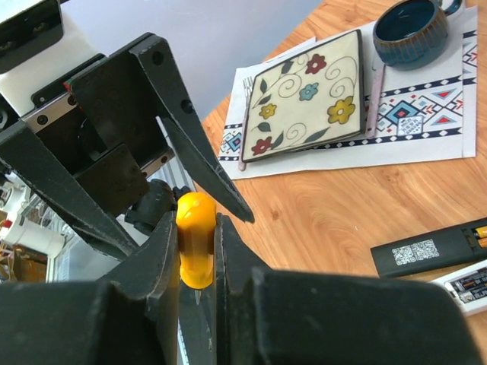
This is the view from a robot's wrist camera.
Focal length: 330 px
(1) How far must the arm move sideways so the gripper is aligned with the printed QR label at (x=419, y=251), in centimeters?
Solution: 24.6 centimeters right to line up with the printed QR label at (x=419, y=251).
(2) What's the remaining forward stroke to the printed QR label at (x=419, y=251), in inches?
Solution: The printed QR label at (x=419, y=251) is 3.3 inches ahead.
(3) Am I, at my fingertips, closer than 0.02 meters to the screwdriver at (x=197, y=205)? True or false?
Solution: false
